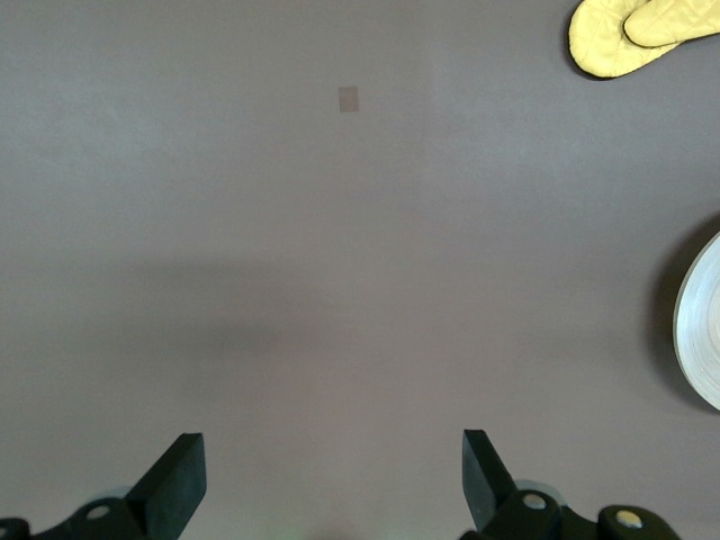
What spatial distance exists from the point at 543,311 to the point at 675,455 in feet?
0.96

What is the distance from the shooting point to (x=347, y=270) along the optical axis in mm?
570

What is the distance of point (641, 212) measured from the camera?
55.0cm

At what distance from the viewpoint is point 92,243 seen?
1.868ft

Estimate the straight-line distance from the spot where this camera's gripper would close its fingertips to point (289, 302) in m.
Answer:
0.42

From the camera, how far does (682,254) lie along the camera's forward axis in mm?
560

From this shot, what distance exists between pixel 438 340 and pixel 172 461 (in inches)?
19.11

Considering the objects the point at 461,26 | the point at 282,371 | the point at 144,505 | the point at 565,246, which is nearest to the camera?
the point at 144,505

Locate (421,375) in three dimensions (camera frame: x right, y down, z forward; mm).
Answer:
(79, 137, 596)

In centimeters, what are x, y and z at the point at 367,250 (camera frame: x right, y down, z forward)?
(0.5, -3.2, 56.4)

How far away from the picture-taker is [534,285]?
0.57 m

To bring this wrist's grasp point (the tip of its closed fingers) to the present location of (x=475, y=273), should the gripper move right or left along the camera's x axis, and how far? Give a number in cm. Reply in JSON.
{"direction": "right", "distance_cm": 15.6}

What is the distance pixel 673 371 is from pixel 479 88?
0.46 metres

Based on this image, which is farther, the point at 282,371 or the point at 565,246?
the point at 282,371

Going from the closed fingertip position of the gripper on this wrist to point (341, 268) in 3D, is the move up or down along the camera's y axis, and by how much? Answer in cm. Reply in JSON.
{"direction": "up", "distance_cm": 7.1}

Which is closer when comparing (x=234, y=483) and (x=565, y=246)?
(x=565, y=246)

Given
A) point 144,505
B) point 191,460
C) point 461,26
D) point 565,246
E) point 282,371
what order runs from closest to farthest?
point 144,505, point 191,460, point 461,26, point 565,246, point 282,371

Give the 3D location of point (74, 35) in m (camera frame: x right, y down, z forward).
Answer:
(-0.348, -0.289, 0.521)

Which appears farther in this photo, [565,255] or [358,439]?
[358,439]

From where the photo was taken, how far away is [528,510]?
0.330 ft

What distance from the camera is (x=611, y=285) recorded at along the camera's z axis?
0.57m

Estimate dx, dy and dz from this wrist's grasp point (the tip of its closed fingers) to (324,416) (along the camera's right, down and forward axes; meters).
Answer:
(-0.044, 0.137, 0.447)

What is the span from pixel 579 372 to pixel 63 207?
2.365 ft

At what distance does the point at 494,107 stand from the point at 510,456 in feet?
1.56

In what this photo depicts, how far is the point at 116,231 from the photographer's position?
1.857 ft

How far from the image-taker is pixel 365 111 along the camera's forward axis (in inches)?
20.99

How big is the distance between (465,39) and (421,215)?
21.3 centimetres
